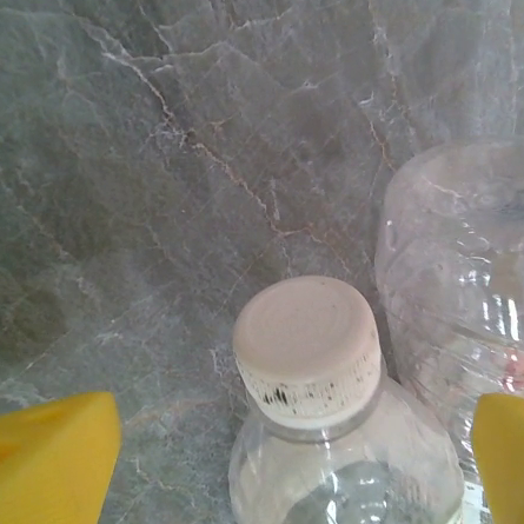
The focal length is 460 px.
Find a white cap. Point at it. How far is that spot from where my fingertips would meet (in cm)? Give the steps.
Where the fingertips would meet: at (294, 413), depth ≈ 9.4 cm
White cap: at (306, 335), depth ≈ 9.5 cm
Forward = object depth − fingertip depth = 9.5 − 9.4 = 0.1 cm
Right of the fingertips ≈ 0.3 cm
Down from the fingertips ≈ -1.6 cm
Total distance = √(forward² + right² + down²) = √(0.1² + 0.3² + (-1.6)²) = 1.6 cm
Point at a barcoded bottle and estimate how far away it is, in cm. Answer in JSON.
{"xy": [337, 446], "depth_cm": 10.6}
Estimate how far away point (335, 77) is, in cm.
12.4
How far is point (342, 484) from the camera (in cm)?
10.9
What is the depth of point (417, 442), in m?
0.12
